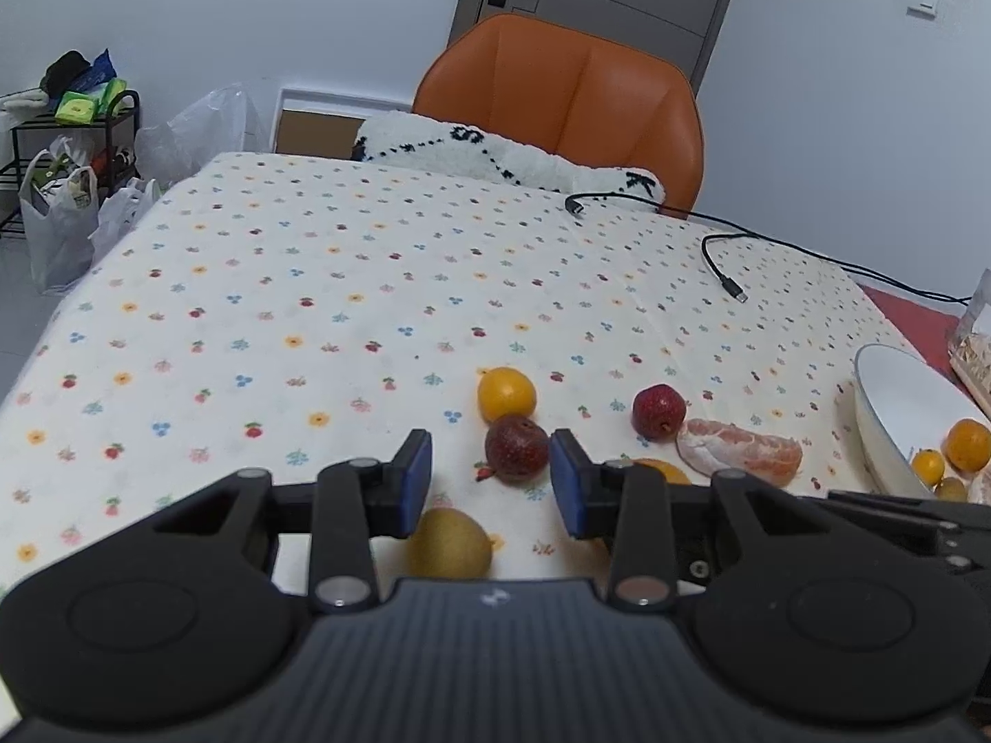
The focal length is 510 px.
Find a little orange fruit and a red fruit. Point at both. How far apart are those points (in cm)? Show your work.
Little orange fruit: at (505, 392), depth ≈ 20.3 cm
Red fruit: at (658, 417), depth ≈ 21.9 cm
Difference in the image plane ≈ 7.1 cm
Depth difference = 21.9 − 20.3 = 1.6 cm
Distance = √(difference in the image plane² + depth difference²) = √(7.1² + 1.6²) = 7.3 cm
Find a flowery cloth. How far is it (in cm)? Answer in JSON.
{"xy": [290, 315], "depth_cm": 23.5}
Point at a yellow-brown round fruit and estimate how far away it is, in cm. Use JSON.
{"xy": [447, 545], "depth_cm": 13.8}
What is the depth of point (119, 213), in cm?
104.2
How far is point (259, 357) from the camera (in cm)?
20.6
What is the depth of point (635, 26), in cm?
146.0
